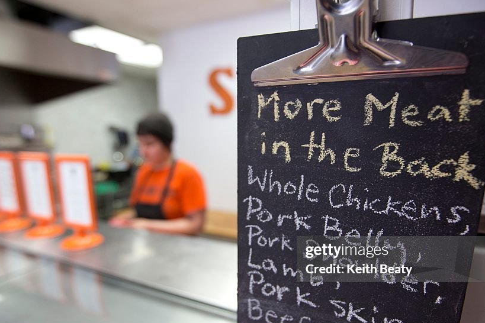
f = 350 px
What distance is the person from the camera at?
[1] 82.4in [2] 152.1in
1
From where this photo was taken, how far away is the orange t-shirt?
[1] 81.7in [2] 45.8in
1
Where along the depth axis is pixel (398, 81), counting from the camera?
[1] 119.2in [2] 55.9in [3] 26.2in [4] 254.4in
3
14in: is pixel (385, 233) farther than that from the camera?
[1] Yes [2] No
1
Which is at less depth: pixel (77, 193) or pixel (400, 293)?
[1] pixel (77, 193) [2] pixel (400, 293)
2
